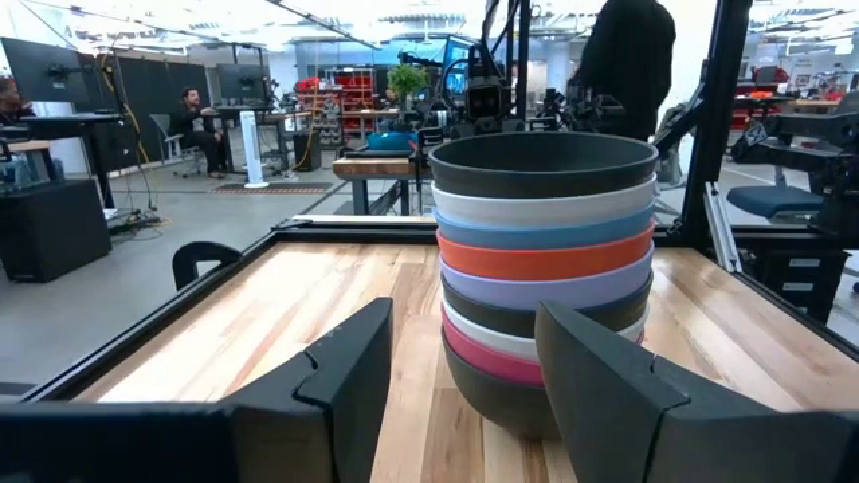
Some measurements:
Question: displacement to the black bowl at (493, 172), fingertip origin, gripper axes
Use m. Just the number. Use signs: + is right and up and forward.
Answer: (0.022, 0.012, 0.136)

